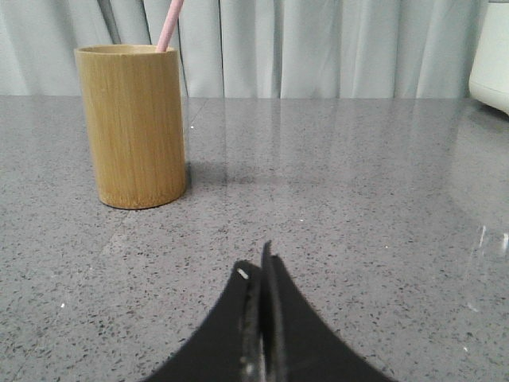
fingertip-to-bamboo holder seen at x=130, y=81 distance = 23.3 centimetres.
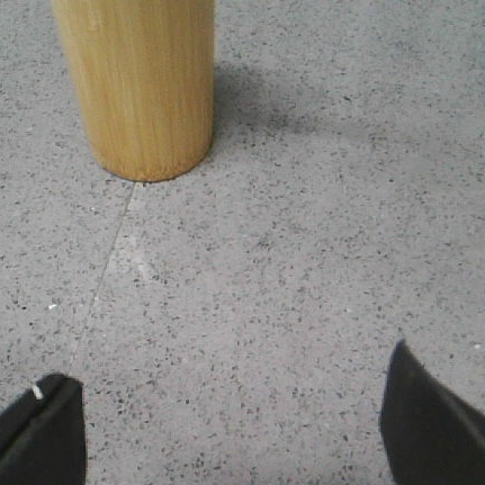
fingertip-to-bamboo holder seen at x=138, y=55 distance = 20.0 centimetres.
